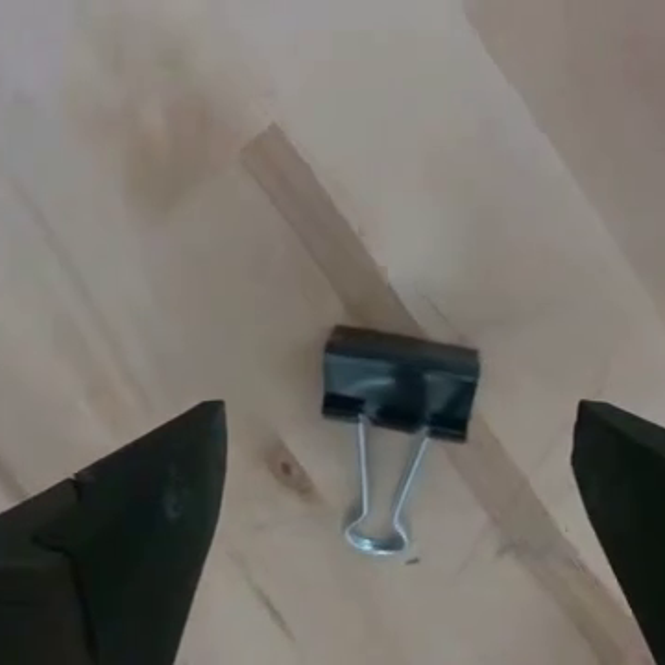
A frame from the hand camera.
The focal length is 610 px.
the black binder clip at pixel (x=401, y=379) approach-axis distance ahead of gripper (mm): 19
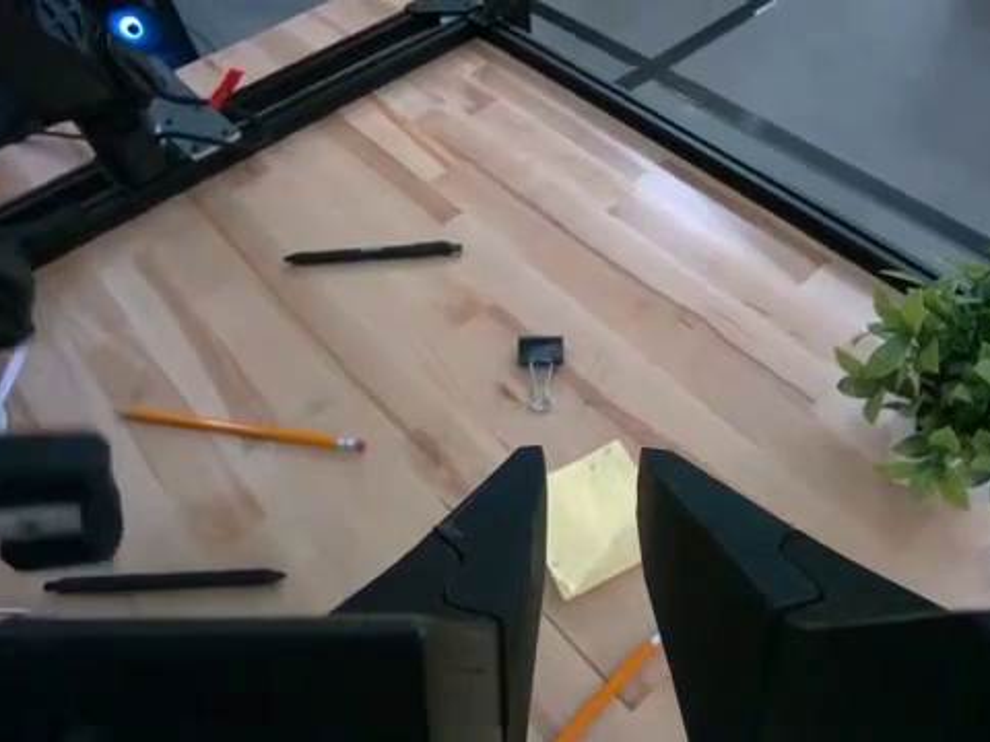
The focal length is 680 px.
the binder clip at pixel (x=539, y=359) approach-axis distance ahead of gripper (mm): 353
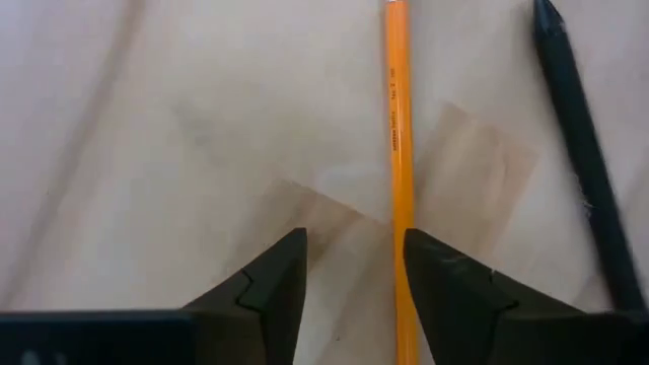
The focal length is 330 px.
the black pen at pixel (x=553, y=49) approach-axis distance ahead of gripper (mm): 26
